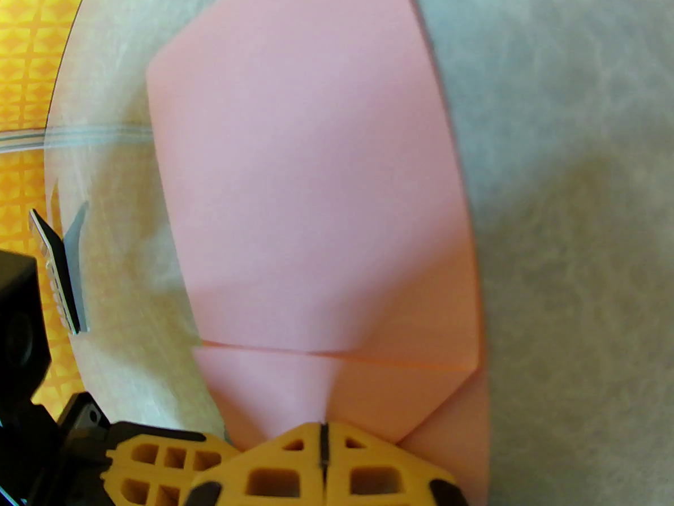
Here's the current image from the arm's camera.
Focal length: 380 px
Fingertips to the pink sheet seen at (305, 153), what's the distance, in centimetres? Answer in JSON.

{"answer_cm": 6.9}

